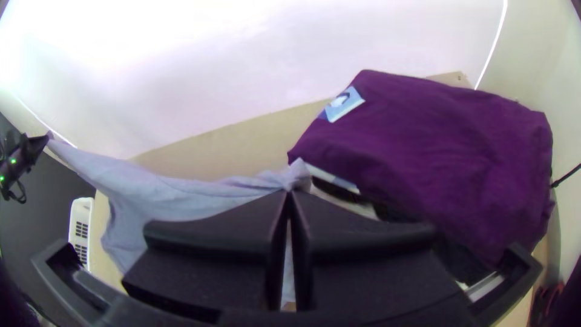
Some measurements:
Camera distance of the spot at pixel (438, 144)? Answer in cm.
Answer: I'd say 16.0 cm.
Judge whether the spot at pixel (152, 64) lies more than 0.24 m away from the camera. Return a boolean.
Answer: True
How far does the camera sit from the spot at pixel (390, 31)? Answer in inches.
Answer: Depth: 15.9 in.
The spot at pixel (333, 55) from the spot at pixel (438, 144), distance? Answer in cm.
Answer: About 36.6 cm apart.
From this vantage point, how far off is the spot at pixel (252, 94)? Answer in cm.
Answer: Estimated at 54.1 cm.
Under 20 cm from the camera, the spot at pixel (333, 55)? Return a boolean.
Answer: False
